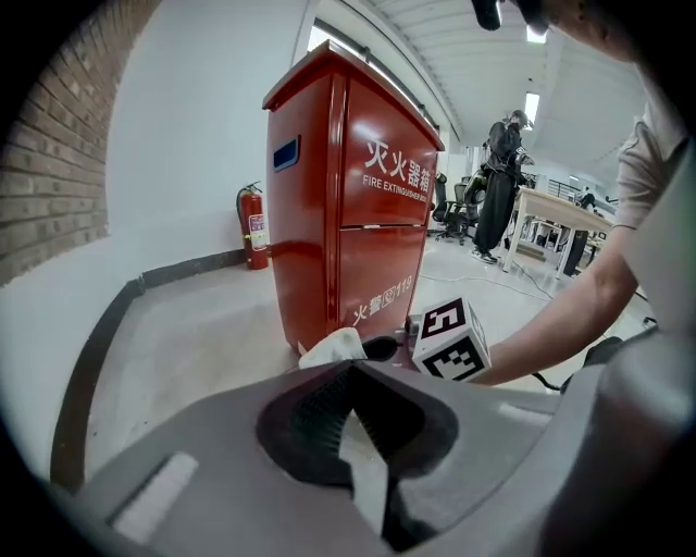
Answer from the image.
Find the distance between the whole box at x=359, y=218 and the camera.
0.203 m.

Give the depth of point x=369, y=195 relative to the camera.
0.201 m.

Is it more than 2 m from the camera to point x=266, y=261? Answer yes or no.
No.

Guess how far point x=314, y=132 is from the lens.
0.141 m.

